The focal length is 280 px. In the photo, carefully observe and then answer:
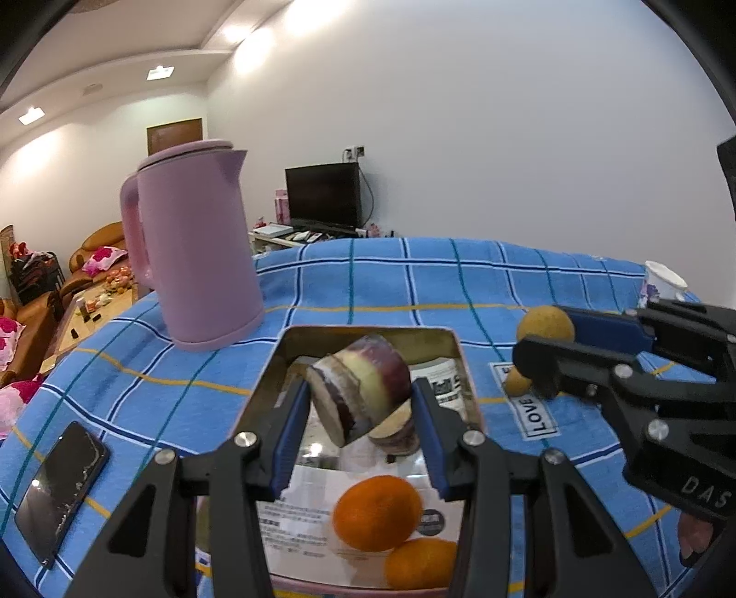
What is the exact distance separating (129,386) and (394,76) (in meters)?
1.884

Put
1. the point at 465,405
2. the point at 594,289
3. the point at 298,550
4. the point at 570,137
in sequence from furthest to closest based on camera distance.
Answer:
the point at 570,137 → the point at 594,289 → the point at 465,405 → the point at 298,550

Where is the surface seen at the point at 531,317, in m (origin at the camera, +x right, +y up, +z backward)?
(0.072, -0.001, -0.103)

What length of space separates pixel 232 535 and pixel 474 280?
1.309 feet

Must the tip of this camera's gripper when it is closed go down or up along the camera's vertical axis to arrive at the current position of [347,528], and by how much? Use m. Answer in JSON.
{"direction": "down", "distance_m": 0.065}

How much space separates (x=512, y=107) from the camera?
93.6 cm

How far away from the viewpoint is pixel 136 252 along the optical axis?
0.283m

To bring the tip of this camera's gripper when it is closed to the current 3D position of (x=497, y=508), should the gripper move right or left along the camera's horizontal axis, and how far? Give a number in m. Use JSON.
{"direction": "right", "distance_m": 0.032}

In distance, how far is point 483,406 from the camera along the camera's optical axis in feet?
0.691

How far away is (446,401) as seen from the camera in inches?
8.25

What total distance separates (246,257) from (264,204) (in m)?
2.742

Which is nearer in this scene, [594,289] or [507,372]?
[507,372]

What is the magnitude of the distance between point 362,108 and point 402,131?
1.233ft

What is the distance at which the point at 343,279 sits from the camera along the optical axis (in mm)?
384

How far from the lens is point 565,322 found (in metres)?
0.098

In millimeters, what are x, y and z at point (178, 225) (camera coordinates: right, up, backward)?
(-182, 90, -228)

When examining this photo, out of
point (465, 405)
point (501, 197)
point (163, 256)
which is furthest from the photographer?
point (501, 197)

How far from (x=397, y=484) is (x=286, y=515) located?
7.6 cm

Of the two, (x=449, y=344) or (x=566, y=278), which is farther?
(x=566, y=278)

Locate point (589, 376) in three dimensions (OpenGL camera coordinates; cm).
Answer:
(7.7, -2.1, -7.0)

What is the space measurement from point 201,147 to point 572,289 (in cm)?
53.8

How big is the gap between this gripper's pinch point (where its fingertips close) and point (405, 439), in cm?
5.6

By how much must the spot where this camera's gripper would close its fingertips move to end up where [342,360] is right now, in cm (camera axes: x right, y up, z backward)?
(-0.7, 1.7, 2.1)

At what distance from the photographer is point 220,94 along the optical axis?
2.527 m

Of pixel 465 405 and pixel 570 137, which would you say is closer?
pixel 465 405

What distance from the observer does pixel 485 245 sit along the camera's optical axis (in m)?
0.403

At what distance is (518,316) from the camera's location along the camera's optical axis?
1.071 ft
